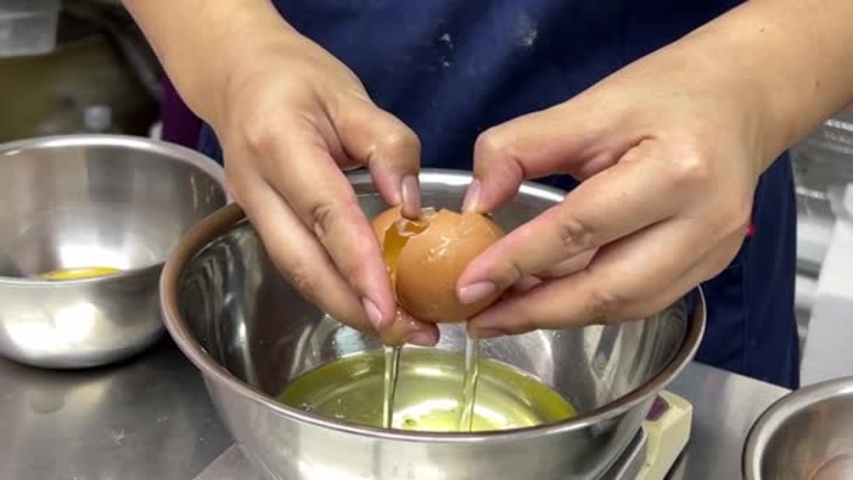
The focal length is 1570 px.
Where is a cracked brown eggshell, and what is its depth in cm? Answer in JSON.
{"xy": [438, 261], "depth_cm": 62.1}
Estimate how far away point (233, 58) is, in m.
0.699
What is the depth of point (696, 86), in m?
0.619
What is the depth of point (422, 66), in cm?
81.6
